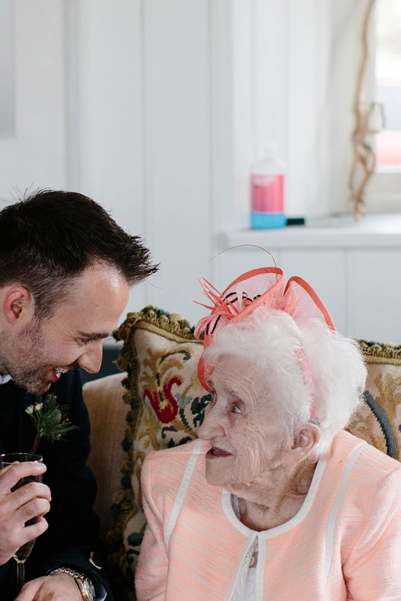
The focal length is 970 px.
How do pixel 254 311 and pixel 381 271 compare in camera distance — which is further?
pixel 381 271

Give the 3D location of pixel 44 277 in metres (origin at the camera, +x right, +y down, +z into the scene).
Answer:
(-0.23, -0.03, 1.44)

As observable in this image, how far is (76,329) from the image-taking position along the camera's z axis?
4.80 ft

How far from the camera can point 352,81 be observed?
3.09m

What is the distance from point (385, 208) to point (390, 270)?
553mm

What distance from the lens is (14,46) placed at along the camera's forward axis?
2.57 meters

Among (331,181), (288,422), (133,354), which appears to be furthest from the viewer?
(331,181)

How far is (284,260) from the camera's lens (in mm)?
2623

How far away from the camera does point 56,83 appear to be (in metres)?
2.57

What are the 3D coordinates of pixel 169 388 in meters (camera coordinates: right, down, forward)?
(-0.06, 0.16, 1.74)

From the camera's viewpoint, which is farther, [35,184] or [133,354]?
[35,184]

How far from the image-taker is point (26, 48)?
101 inches

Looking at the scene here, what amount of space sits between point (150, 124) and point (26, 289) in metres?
1.25

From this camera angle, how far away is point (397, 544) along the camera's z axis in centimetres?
143

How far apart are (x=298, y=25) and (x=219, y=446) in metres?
1.75

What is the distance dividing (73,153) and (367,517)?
1.49m

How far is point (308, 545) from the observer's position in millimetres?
1462

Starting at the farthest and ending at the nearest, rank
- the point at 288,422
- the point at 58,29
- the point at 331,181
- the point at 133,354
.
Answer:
the point at 331,181
the point at 58,29
the point at 133,354
the point at 288,422

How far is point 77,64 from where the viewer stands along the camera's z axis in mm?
2563

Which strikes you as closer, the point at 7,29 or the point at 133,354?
the point at 133,354

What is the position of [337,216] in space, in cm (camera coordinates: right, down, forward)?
(42, -26, 302)

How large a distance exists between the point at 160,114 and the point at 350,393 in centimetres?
132

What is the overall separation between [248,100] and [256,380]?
4.52ft
